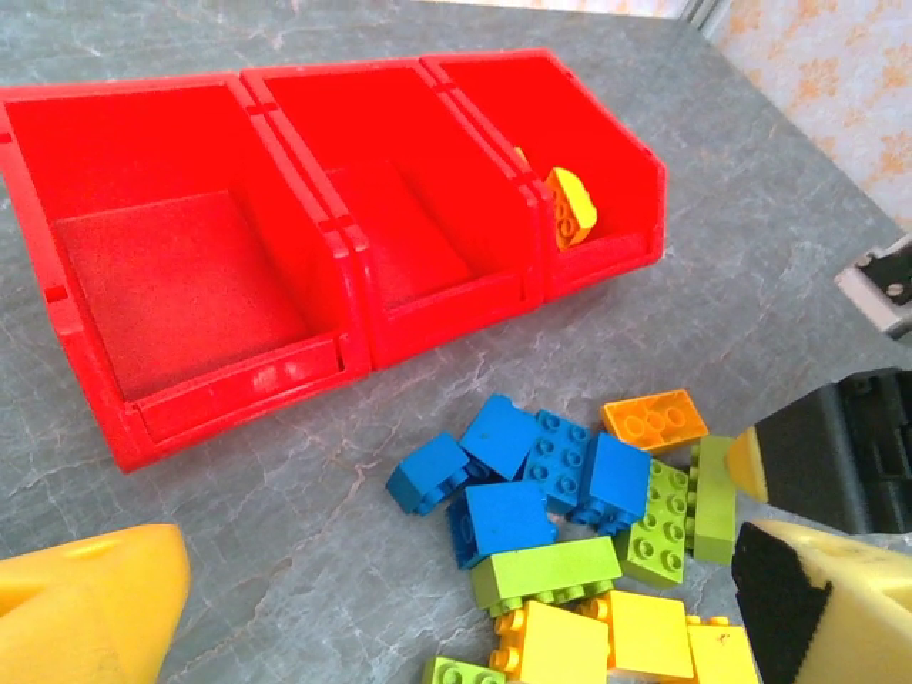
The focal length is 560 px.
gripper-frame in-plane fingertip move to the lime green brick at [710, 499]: right: 0.138 m, down: 0.136 m
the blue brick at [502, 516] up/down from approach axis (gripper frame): down: 0.116 m
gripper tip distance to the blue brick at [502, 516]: 0.178 m
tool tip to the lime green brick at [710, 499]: 0.257 m
